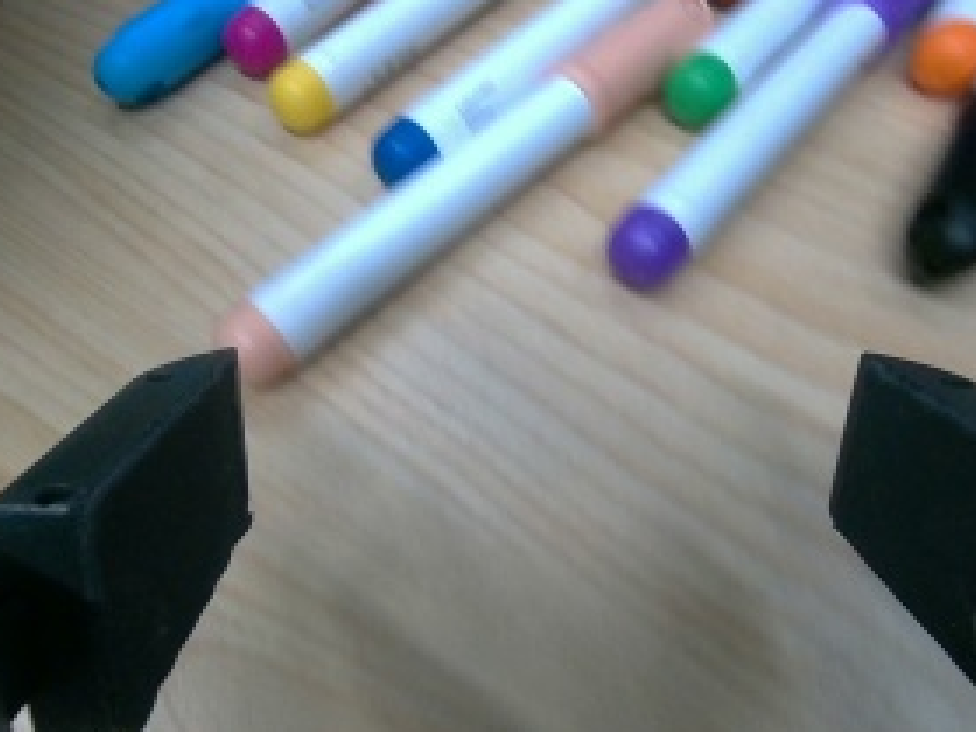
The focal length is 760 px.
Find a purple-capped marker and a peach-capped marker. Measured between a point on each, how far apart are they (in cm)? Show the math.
Purple-capped marker: pixel (669, 225), depth ≈ 13.8 cm
Peach-capped marker: pixel (379, 246), depth ≈ 13.9 cm
Gap in the image plane ≈ 5.3 cm
Depth gap = 13.9 − 13.8 = 0.1 cm
Total distance = √(gap in the image plane² + depth gap²) = √(5.3² + 0.1²) = 5.3 cm
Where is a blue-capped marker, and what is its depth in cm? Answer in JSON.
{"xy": [162, 43], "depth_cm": 17.5}
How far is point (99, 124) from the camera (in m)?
0.180
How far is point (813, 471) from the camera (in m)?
0.126
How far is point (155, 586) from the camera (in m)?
0.069
